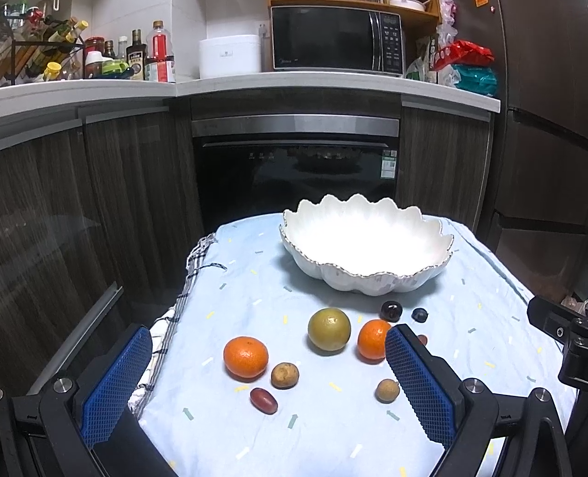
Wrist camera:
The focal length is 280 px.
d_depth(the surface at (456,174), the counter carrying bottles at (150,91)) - 23cm
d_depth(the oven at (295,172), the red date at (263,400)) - 55cm
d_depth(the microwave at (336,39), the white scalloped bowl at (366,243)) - 23cm
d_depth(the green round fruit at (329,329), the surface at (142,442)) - 11cm
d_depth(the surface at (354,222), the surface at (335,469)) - 37cm
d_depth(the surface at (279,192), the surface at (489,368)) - 55cm
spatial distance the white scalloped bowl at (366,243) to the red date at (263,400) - 35cm
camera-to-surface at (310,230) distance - 50cm
